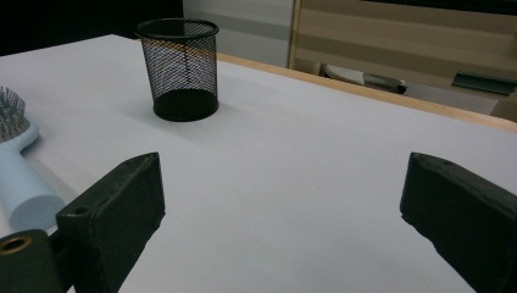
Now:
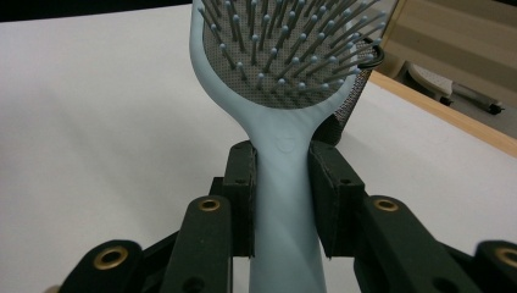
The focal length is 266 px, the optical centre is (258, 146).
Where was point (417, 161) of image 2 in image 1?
[283, 111]
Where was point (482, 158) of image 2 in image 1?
[335, 100]
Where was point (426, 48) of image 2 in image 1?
[327, 48]
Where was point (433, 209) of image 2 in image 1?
[290, 138]
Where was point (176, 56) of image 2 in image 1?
[69, 79]
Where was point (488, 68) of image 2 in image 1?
[378, 54]
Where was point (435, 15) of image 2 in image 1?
[326, 20]
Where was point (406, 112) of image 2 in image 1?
[279, 82]
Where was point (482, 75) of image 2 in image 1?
[375, 60]
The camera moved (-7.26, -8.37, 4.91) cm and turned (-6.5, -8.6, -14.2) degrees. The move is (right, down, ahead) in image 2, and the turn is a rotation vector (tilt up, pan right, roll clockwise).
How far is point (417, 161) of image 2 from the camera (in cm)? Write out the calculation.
Same point in image 1: (283, 111)
Lens distortion: small
Without the rotation = (283, 111) rotated by (6.5, 8.6, 14.2) degrees = (337, 91)
Shift in x = 337 - 417 = -80 px
Pixels from centre = 337 - 258 = 79 px
Depth = (focal length * move right - pixels from centre * move ahead) / shift = (266 * (-7.26) - 79 * 4.91) / (-80) = (-1931.16 - 387.89) / (-80) = -2319.05 / (-80) = 29.0 cm
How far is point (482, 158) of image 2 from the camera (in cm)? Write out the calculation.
Same point in image 1: (335, 100)
Lens distortion: small
Without the rotation = (335, 100) rotated by (6.5, 8.6, 14.2) degrees = (397, 92)
Shift in x = 397 - 482 = -85 px
Pixels from centre = 397 - 258 = 139 px
Depth = (focal length * move right - pixels from centre * move ahead) / shift = (266 * (-7.26) - 139 * 4.91) / (-85) = (-1931.16 - 682.49) / (-85) = -2613.65 / (-85) = 30.7 cm
